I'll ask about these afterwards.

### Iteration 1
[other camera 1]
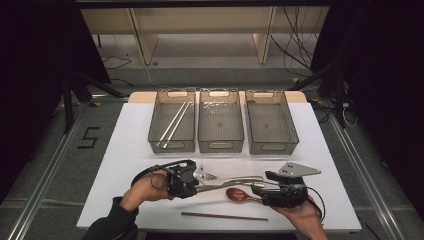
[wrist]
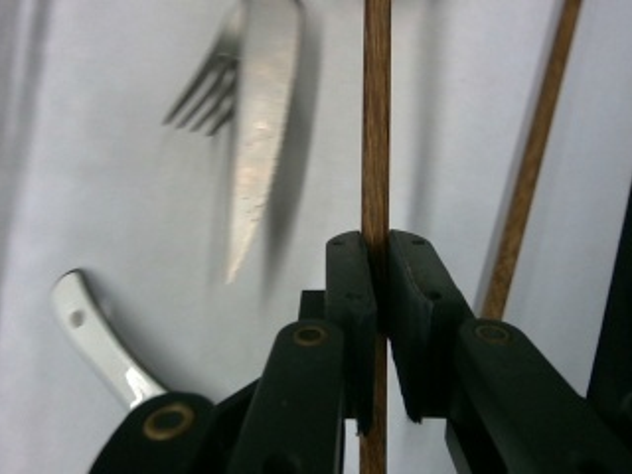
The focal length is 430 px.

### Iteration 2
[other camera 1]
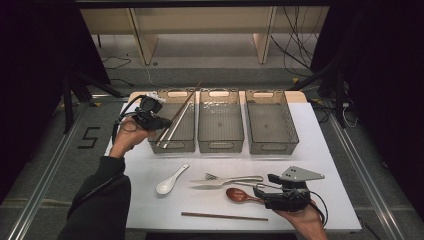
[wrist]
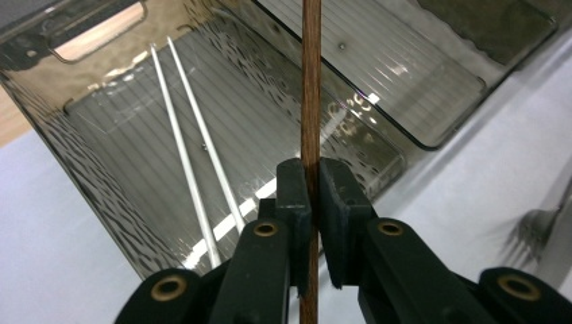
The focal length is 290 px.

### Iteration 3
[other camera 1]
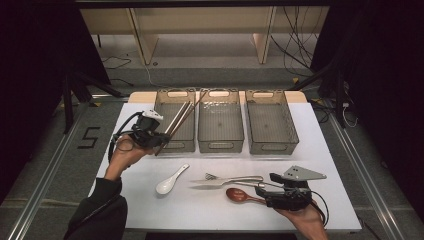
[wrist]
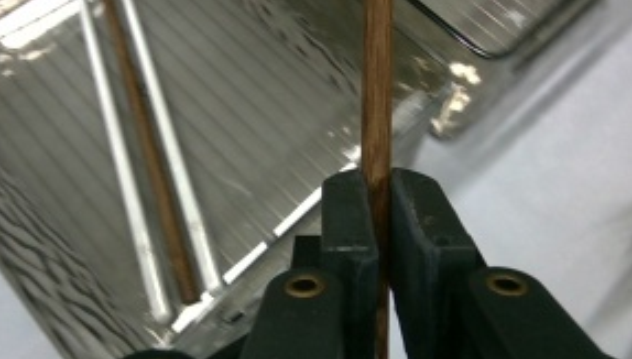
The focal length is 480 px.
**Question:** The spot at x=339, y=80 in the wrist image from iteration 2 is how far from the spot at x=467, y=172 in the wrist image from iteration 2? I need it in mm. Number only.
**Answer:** 149

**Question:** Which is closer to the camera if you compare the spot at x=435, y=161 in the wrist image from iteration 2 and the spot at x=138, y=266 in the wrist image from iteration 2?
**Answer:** spot at x=138, y=266 in the wrist image from iteration 2

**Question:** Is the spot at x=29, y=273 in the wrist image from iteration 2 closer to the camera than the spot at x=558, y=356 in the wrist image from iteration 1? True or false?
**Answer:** False.

